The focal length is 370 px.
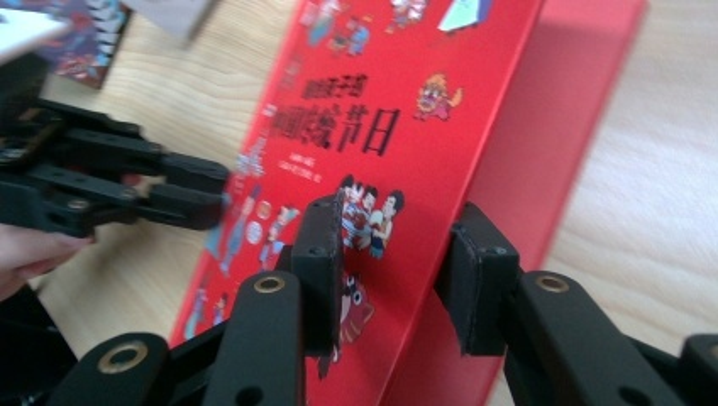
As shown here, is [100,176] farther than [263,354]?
Yes

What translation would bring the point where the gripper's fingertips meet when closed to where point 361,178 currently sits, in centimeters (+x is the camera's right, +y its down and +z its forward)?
(-0.8, -1.4, 0.5)

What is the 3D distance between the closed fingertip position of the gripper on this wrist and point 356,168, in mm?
23

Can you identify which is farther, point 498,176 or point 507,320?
point 498,176

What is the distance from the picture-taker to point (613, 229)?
0.444 ft

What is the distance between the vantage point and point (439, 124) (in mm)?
92

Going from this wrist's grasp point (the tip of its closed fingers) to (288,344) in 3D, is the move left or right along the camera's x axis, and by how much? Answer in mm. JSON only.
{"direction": "left", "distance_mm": 19}

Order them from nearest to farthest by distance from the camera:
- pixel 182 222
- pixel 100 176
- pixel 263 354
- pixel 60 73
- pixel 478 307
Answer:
pixel 263 354 → pixel 478 307 → pixel 182 222 → pixel 100 176 → pixel 60 73

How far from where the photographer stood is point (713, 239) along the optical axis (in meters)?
0.122

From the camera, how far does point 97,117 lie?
0.726 feet

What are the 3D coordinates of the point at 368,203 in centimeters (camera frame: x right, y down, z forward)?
(0.3, 0.0, 10.9)

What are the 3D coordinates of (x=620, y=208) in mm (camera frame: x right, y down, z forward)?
(97, 2, 135)

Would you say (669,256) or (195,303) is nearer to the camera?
(669,256)

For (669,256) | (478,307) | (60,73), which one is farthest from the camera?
(60,73)

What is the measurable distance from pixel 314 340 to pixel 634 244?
0.401 feet

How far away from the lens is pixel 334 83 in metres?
0.166

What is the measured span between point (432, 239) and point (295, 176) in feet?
0.323

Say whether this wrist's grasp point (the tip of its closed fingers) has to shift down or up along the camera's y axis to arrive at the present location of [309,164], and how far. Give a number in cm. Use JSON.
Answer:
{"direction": "up", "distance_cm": 2.3}

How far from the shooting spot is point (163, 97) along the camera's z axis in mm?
299

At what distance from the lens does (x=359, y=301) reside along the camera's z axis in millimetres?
96

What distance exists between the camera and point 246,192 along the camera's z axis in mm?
205

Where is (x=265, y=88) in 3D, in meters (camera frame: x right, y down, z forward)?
(-0.058, -0.070, 0.227)

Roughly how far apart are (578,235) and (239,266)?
15.3 cm

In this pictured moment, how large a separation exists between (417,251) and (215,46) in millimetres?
258

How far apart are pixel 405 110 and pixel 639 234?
0.324ft

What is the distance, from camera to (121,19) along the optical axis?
0.343 metres

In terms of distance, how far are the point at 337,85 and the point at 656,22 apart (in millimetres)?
126
